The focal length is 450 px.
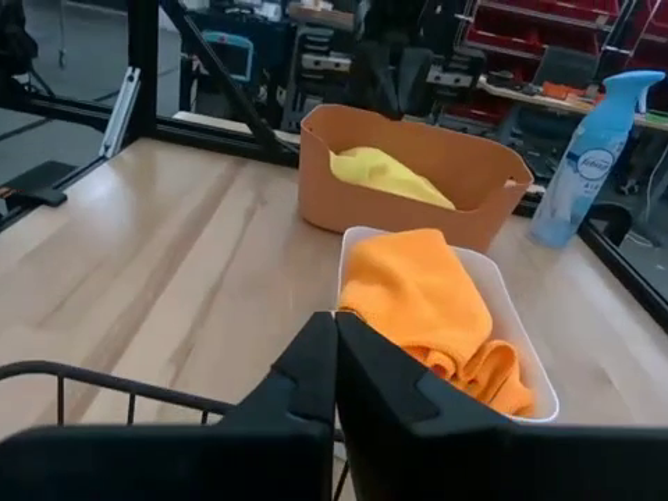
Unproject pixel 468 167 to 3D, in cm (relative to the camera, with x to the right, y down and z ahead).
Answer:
(18.4, -11.5, 64.6)

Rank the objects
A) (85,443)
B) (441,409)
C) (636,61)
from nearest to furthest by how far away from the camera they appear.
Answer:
(85,443) < (441,409) < (636,61)

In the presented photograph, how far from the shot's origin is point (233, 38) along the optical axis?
8.546 ft

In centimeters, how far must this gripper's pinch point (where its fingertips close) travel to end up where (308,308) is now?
32.4

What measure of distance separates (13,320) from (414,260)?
0.322m

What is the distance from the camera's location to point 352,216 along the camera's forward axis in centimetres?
54.1

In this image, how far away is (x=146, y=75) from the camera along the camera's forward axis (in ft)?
2.222

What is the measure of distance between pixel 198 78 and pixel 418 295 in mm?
2875

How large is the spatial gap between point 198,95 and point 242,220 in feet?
8.408

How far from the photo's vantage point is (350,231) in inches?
16.14

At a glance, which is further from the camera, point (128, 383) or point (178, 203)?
point (178, 203)

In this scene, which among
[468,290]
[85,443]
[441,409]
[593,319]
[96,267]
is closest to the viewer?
[85,443]

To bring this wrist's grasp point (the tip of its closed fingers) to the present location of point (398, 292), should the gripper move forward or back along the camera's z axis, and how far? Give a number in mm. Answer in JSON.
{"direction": "forward", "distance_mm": 236}

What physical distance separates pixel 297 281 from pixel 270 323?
74 millimetres

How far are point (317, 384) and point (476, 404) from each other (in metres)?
0.023

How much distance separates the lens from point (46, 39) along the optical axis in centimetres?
431.7

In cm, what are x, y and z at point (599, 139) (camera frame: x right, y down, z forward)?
(33.5, -14.1, 60.4)

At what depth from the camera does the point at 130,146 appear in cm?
67.5

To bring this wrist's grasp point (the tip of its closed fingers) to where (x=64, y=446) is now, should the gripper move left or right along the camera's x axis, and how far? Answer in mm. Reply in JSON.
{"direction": "left", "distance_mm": 22}

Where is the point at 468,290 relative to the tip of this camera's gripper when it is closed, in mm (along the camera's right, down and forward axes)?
(101, 11, 245)

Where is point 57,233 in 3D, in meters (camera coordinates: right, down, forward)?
(-0.287, -0.018, 0.443)

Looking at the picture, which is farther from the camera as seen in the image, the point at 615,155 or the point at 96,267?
the point at 615,155

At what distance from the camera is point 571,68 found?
3.379 meters

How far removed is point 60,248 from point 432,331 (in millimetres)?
357

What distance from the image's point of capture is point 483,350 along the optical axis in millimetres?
307

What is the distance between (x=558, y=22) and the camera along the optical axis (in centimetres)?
350.7
